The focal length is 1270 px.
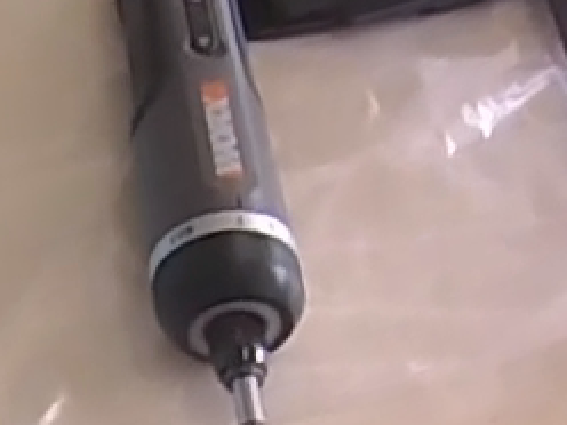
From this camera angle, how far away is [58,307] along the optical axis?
0.329m

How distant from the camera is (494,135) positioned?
380mm

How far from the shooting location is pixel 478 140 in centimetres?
37.8

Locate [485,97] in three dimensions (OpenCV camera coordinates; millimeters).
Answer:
(60, -34, 392)

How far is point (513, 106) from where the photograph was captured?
1.278 feet

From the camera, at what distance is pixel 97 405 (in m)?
0.309

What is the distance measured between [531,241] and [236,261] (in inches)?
3.69

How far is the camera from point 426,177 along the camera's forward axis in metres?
0.370

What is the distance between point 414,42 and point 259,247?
0.411 ft

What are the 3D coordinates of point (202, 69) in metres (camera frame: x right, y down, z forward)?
(-0.022, -0.038, 0.342)

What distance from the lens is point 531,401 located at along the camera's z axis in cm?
32.7

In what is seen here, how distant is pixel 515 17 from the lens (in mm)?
422

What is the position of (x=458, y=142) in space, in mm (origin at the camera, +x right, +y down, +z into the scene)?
(50, -20, 377)

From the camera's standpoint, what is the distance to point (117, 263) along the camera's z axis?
341mm
